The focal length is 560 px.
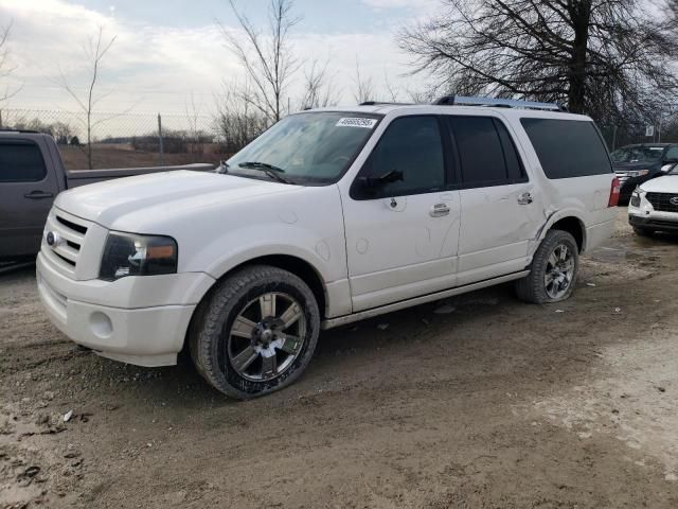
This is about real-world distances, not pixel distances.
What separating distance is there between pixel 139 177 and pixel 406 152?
2.07 metres

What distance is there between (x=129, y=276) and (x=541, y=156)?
3965mm

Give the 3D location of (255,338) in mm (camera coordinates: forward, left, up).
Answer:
(3572, 527, -533)

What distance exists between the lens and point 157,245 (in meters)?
3.11

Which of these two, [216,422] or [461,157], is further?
[461,157]

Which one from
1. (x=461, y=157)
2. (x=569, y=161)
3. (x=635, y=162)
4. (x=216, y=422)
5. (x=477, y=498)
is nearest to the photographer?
(x=477, y=498)

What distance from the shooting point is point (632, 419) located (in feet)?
11.4

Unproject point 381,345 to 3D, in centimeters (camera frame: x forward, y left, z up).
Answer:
(462, -35, -74)

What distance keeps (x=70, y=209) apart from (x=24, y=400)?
1.25 metres

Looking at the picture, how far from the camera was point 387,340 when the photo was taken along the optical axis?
4.72 meters

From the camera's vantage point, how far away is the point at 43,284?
3779 millimetres

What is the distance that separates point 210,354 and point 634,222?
9065mm

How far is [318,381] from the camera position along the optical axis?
3930 millimetres

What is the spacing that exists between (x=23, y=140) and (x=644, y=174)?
13.9 meters

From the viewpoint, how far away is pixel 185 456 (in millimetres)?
3035

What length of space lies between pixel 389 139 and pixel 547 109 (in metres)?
2.50

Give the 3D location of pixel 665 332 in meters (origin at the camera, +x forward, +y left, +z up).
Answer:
(5.04, -2.92, -0.70)

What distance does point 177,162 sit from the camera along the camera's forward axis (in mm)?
12547

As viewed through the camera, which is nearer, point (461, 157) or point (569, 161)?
point (461, 157)

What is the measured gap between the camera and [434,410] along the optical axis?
11.6ft

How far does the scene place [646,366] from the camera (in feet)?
14.0

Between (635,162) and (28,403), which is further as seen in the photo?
(635,162)

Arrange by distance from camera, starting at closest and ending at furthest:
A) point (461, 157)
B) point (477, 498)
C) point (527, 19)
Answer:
point (477, 498) → point (461, 157) → point (527, 19)
